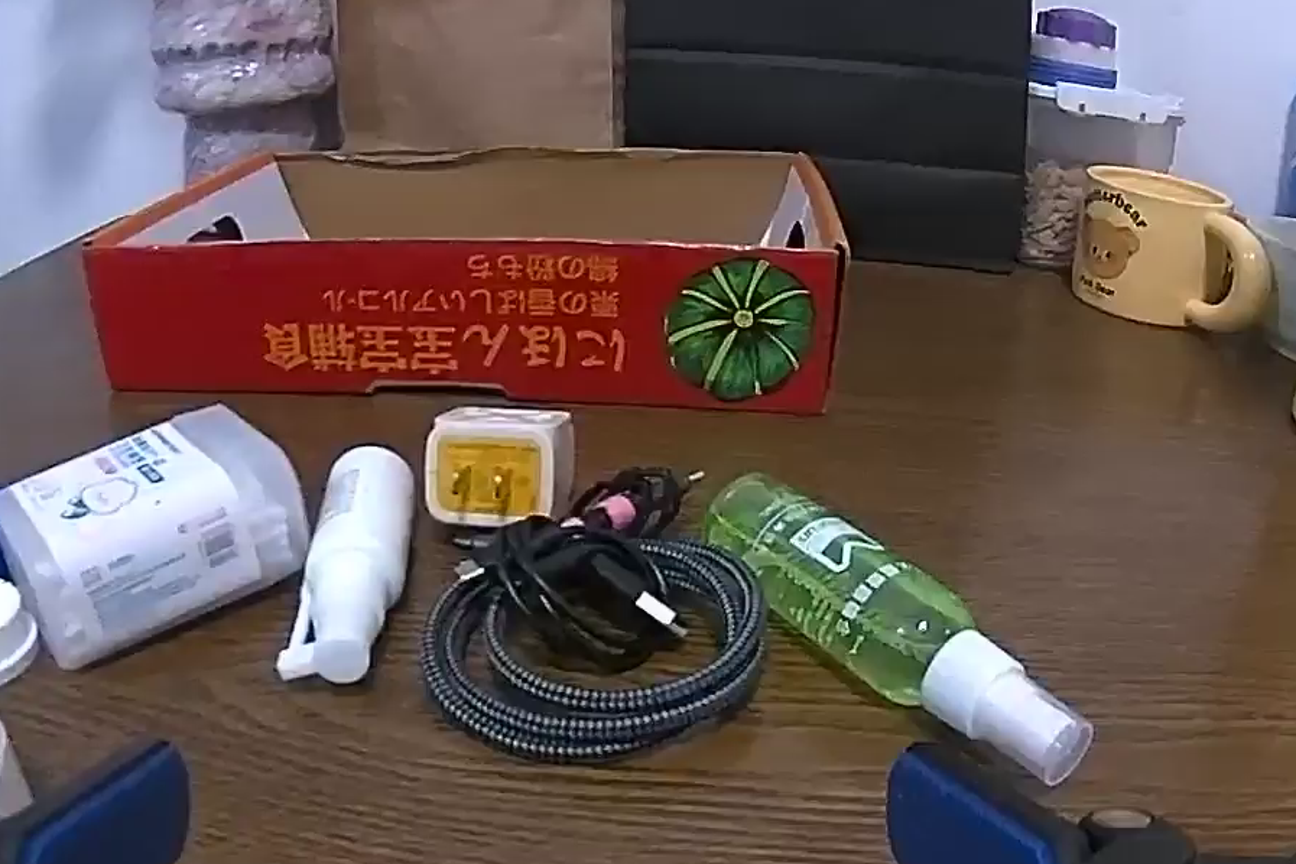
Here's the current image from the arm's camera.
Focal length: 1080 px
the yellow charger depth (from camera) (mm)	323
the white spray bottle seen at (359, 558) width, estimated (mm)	28
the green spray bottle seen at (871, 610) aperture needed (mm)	32
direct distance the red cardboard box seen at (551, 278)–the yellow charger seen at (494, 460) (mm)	118
